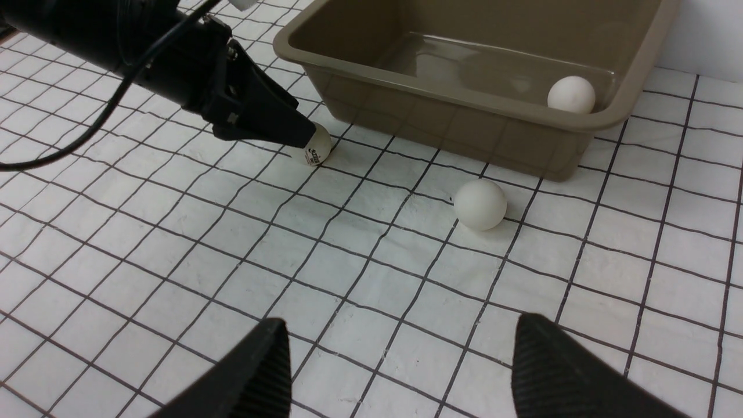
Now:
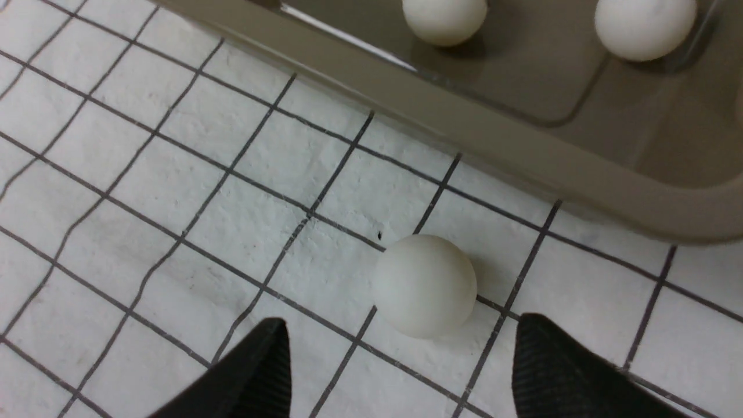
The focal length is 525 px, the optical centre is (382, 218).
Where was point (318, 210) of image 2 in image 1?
[415, 190]
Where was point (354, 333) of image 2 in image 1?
[443, 239]
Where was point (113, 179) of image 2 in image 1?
[299, 186]
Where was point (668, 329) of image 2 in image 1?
[604, 222]
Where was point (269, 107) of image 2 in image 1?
[382, 150]
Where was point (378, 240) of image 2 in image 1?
[450, 200]
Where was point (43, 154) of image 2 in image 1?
[256, 178]
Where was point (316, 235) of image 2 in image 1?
[416, 201]
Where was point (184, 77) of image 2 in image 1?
[333, 140]
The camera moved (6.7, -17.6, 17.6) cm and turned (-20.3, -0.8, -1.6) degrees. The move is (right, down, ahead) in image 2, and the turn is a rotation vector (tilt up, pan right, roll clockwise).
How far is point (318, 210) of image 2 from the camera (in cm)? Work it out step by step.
In image 1: (415, 190)
Lens distortion: small
Corrected for the turn = (415, 190) rotated by (20.3, 0.8, 1.6) degrees = (429, -8)
Shift in y = -8 - 210 = -218 px
Pixels from centre = -8 - 218 = -226 px
Depth = (focal length * move down - pixels from centre * move ahead) / shift = (525 * (-17.6) - (-226) * 17.6) / (-218) = (-9240 - (-3977.6)) / (-218) = -5262.4 / (-218) = 24.1 cm
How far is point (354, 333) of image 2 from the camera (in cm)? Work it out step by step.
In image 1: (443, 239)
Lens distortion: small
Corrected for the turn = (443, 239) rotated by (20.3, 0.8, 1.6) degrees = (456, 49)
Shift in y = 49 - 333 = -284 px
Pixels from centre = 49 - 218 = -169 px
Depth = (focal length * move down - pixels from centre * move ahead) / shift = (525 * (-17.6) - (-169) * 17.6) / (-284) = (-9240 - (-2974.4)) / (-284) = -6265.6 / (-284) = 22.1 cm
